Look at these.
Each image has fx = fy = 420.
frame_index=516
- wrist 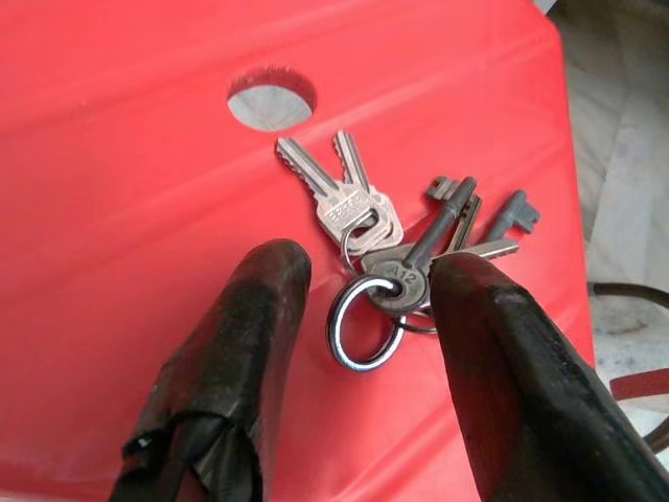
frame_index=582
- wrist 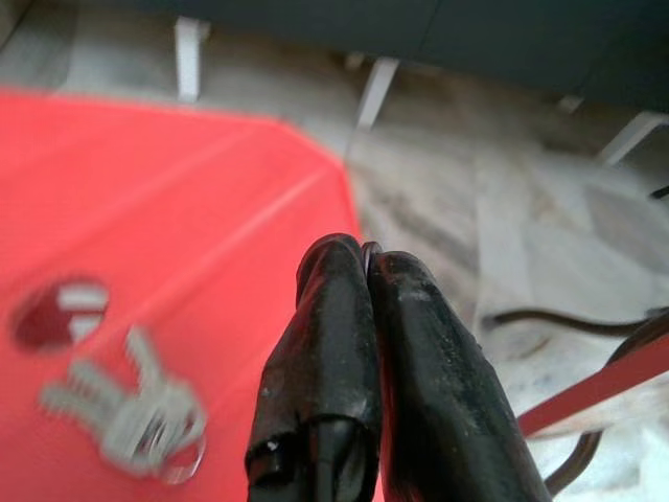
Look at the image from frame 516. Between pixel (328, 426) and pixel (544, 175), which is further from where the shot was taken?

Pixel (544, 175)

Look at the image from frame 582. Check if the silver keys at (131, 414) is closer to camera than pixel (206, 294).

Yes

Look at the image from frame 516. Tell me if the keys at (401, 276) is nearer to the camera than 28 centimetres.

Yes

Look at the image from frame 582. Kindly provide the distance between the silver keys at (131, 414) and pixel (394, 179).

~84.1 centimetres

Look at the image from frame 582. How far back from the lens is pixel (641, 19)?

~79.0 centimetres

